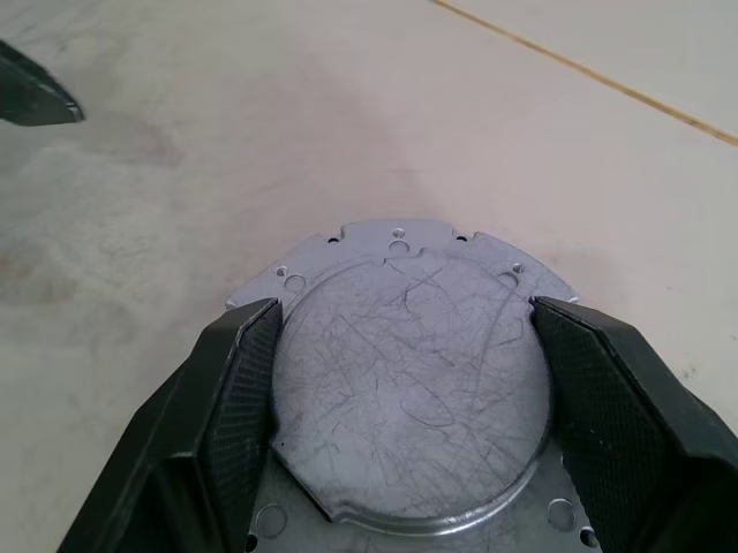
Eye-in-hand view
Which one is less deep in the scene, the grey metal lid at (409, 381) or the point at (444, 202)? grey metal lid at (409, 381)
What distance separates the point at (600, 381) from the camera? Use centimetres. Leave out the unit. 7.1
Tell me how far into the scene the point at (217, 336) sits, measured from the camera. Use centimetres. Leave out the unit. 7.7
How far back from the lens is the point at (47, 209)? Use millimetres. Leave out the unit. 185
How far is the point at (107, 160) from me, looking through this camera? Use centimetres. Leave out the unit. 19.9
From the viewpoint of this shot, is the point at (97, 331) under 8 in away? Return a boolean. true
